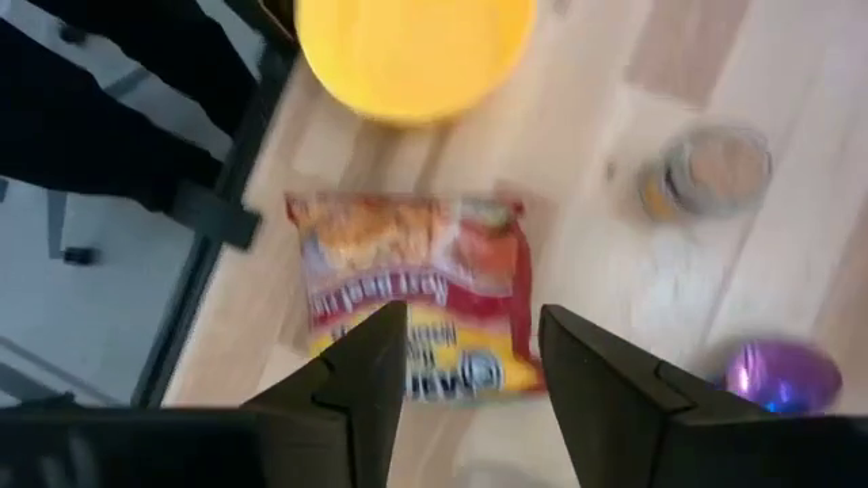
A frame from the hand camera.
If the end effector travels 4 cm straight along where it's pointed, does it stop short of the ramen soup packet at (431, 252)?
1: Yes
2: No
1: Yes
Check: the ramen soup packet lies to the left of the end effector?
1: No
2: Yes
2: Yes
